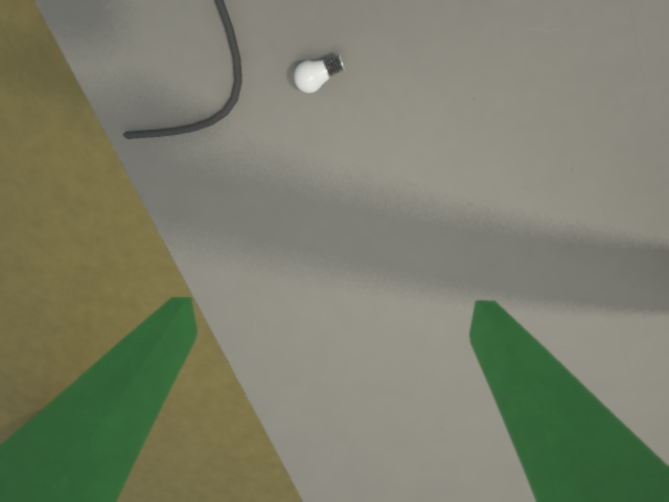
How far is point (155, 252) from me, looking through this camera? Use a full sentence. From the look of it, point (155, 252) is 1459mm from the camera.
Straight-line distance, point (523, 270) to the bulb @ (317, 73)? Use a full sentence. The 3D distance between point (523, 270) and the bulb @ (317, 73) comes to 272mm.
For point (332, 101) and point (159, 253), whose distance to the camera is larger? Use a full sentence. In terms of distance to the camera, between point (332, 101) and point (159, 253) the larger belongs to point (159, 253).
I'd like to know the distance between point (332, 101) and point (259, 280). Use a full sentence. As the crow flies, point (332, 101) to point (259, 280) is 196mm.
Camera-to-point (523, 270) range? Use a full sentence. Looking through the camera, point (523, 270) is about 402mm away.
Work out how far the bulb @ (317, 73) is from the camera's viewpoint. Use a full sentence. From the lens, the bulb @ (317, 73) is about 310mm away.
